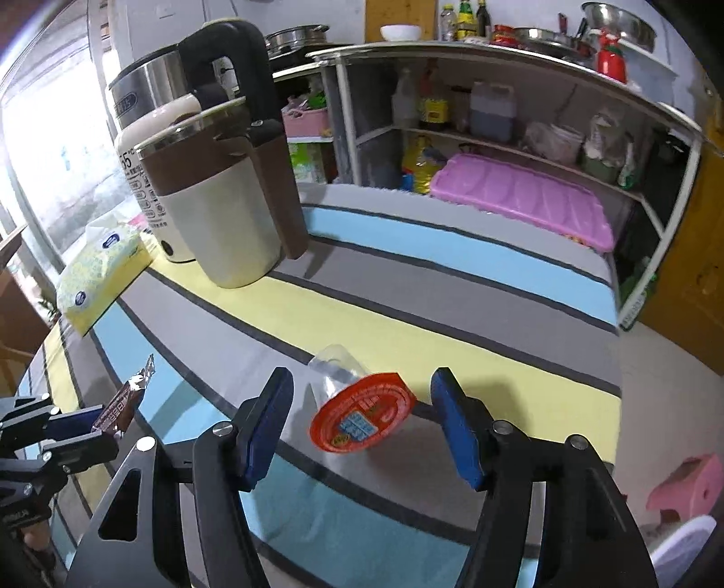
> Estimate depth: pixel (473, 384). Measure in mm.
Somewhere near 136 mm.
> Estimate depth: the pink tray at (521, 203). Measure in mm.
Somewhere near 596 mm.
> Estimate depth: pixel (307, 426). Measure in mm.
Somewhere near 132 mm.
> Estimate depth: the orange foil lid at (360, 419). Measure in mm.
Somewhere near 104 mm.
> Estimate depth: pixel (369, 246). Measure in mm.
Somewhere near 223 mm.
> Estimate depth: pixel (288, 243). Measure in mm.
Somewhere near 174 mm.
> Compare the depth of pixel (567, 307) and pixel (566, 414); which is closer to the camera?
It's pixel (566, 414).
